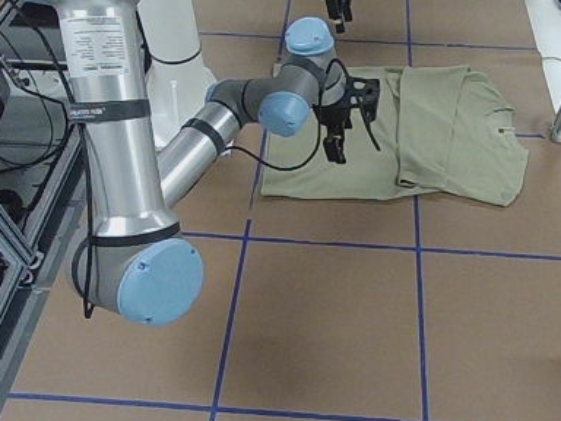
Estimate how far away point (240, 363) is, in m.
1.070
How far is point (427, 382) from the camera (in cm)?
105.2
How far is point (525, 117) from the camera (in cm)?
149.3
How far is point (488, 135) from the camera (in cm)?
144.3
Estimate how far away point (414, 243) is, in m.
1.243
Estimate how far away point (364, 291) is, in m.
1.165
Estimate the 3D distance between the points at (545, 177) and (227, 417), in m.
0.963
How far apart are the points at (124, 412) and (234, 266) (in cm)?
37.6
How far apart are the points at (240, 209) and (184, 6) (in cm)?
46.2
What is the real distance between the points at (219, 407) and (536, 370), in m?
0.623
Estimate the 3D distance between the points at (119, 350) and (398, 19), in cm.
135.8
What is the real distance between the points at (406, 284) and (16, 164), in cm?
198.3
